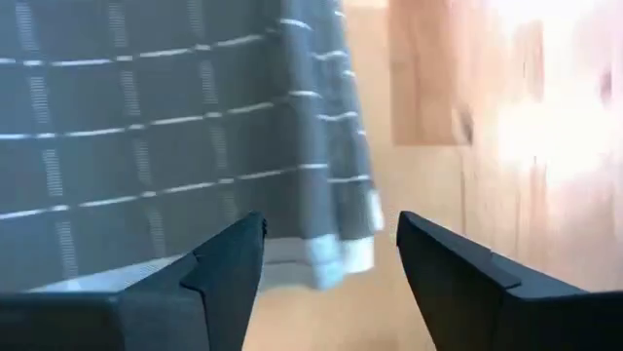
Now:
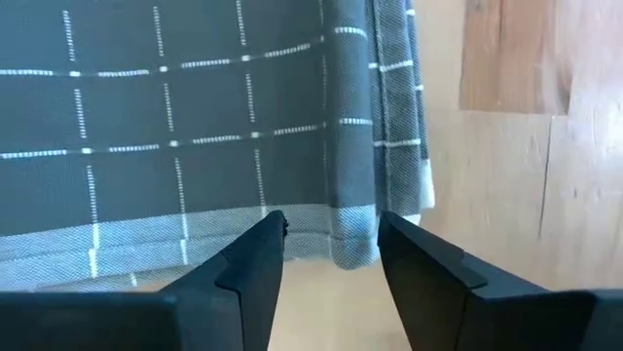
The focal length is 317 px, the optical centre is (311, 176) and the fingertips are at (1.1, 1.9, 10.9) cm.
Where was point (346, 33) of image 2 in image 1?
[302, 95]
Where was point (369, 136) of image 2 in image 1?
[326, 175]
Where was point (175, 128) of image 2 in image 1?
[148, 180]
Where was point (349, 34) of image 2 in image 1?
[305, 96]
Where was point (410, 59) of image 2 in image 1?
[352, 110]
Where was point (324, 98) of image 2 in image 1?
[288, 147]
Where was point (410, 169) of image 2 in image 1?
[360, 199]
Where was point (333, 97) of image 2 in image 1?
[292, 144]
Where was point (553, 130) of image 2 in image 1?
[465, 162]
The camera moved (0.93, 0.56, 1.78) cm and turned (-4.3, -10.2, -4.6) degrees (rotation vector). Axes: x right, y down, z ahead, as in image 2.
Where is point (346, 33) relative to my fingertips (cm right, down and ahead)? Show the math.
In image 1: (302, 95)
Lens distortion: small
Without the rotation = (302, 95) rotated by (4.3, 10.2, 4.6) degrees = (367, 70)
Disparity in y = 70 − 33 = 37 px
Pixels from centre = 70 − 176 = -106 px
Depth = (focal length × move down − pixels from centre × move ahead) ÷ disparity = (317 × 0.56 − (-106) × 1.78) ÷ 37 = (177.52 − (-188.68)) ÷ 37 = 366.2 ÷ 37 = 9.9 cm
Right of the camera = (x − centre x) × depth ÷ focal length = (346 − 311) × 9.9 ÷ 317 = 1.1 cm
Down from the camera = (y − centre y) × depth ÷ focal length = (33 − 176) × 9.9 ÷ 317 = -4.5 cm
Offset = (right, down, depth) − fingertips = (1.1, -4.5, 9.9) − (1.1, 1.9, 10.9) = (0.0, -6.4, -1.0) cm
If I closed now, would that point be between the fingertips? no
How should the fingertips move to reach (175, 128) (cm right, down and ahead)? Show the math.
In image 1: (148, 180)
Lens distortion: small
Without the rotation = (148, 180) rotated by (4.3, 10.2, 4.6) degrees = (215, 147)
Disparity in x = 215 − 175 = 40 px
Pixels from centre = 215 − 311 = -96 px
Depth = (focal length × move right − pixels from centre × move ahead) ÷ disparity = (317 × 0.93 − (-96) × 1.78) ÷ 40 = (294.81 − (-170.88)) ÷ 40 = 465.69 ÷ 40 = 11.6 cm
Right of the camera = (x − centre x) × depth ÷ focal length = (175 − 311) × 11.6 ÷ 317 = -5.0 cm
Down from the camera = (y − centre y) × depth ÷ focal length = (128 − 176) × 11.6 ÷ 317 = -1.8 cm
Offset = (right, down, depth) − fingertips = (-5.0, -1.8, 11.6) − (1.1, 1.9, 10.9) = (-6.1, -3.7, 0.7) cm
If I closed now, would that point be between the fingertips? no
